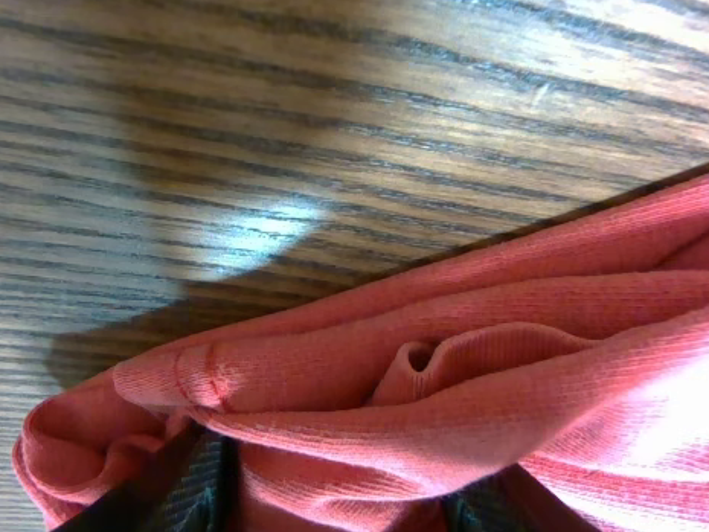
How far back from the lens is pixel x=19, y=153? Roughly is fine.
~7cm

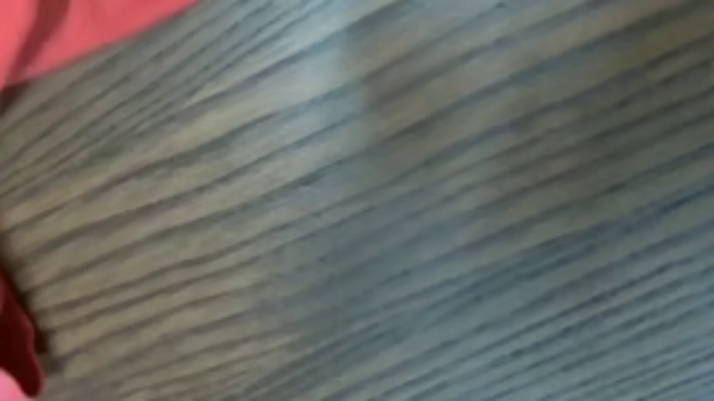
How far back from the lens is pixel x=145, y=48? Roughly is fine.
~21cm

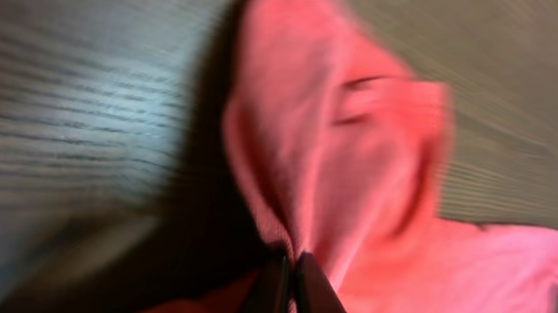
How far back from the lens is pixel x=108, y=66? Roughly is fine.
~11cm

